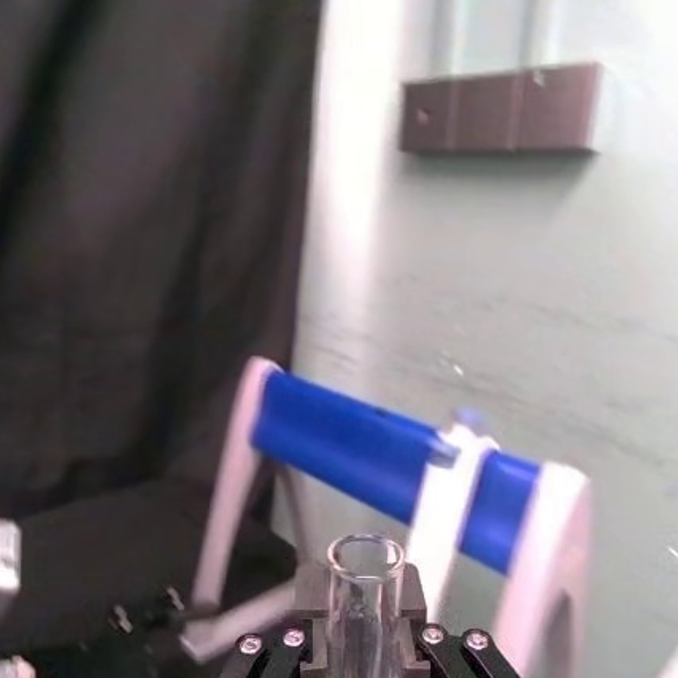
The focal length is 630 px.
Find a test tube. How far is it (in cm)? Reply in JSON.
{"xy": [377, 654], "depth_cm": 13.6}
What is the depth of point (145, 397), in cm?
87.5
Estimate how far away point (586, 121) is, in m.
0.66
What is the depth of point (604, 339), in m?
0.73
